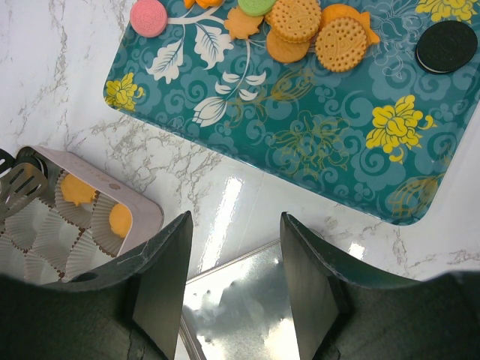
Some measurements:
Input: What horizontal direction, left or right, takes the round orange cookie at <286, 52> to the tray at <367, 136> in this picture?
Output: right
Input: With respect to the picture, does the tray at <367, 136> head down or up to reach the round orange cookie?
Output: up
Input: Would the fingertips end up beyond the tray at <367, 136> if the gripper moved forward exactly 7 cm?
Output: no
